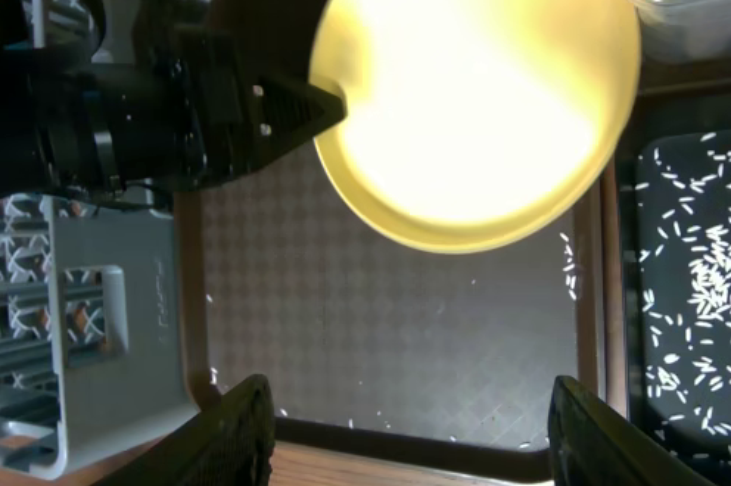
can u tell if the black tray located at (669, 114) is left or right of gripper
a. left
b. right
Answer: b
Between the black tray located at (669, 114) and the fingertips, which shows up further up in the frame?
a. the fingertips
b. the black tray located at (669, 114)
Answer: b
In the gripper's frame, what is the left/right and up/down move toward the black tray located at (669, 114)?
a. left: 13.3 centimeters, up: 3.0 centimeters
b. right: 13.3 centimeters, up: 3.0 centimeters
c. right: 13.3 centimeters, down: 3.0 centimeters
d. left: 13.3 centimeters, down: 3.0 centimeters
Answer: b
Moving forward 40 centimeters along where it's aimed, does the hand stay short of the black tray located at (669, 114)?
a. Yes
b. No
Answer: b
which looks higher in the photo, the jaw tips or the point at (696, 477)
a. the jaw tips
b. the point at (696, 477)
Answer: a
